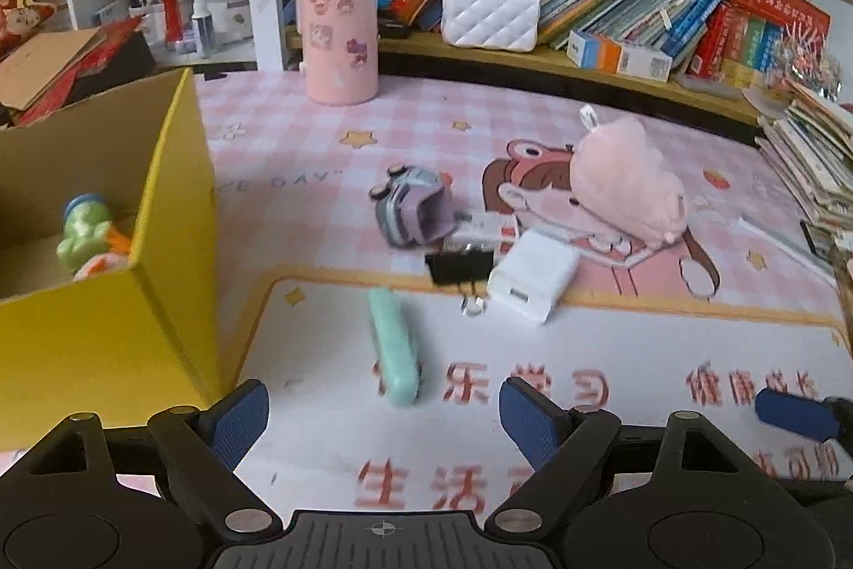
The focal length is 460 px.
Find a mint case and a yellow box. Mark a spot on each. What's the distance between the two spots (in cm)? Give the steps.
Mint case: pixel (397, 348), depth ≈ 23.7 cm
Yellow box: pixel (75, 342), depth ≈ 15.3 cm
Difference across the image ≈ 13.1 cm
Depth difference = 23.7 − 15.3 = 8.4 cm
Straight-line distance = √(difference across the image² + depth difference²) = √(13.1² + 8.4²) = 15.6 cm
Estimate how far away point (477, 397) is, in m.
0.244
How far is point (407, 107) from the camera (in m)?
0.495
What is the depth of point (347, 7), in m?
0.414
